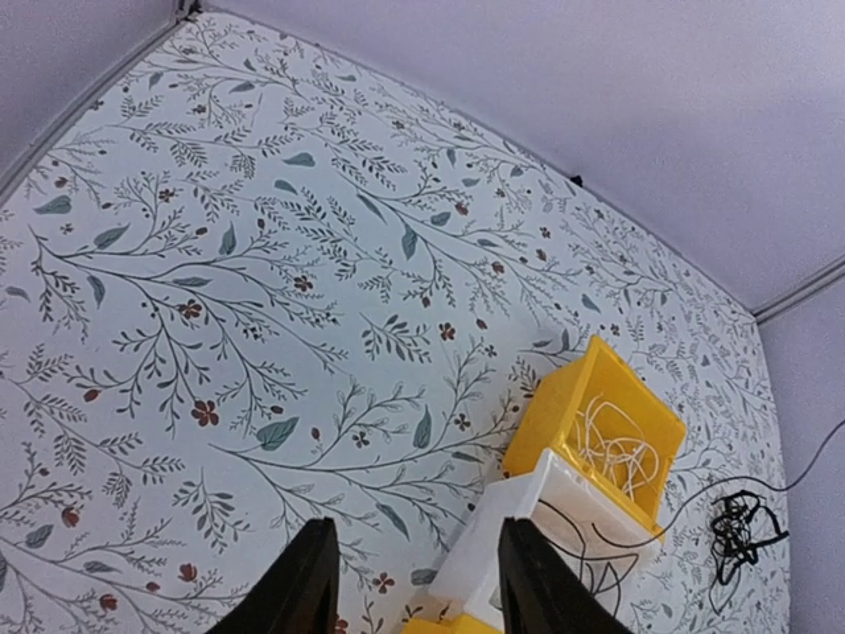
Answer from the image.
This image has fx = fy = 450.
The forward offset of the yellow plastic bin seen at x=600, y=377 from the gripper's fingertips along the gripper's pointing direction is 24.0 cm.
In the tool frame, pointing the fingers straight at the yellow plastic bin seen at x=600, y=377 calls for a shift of 15.4 cm right and 11.9 cm down.
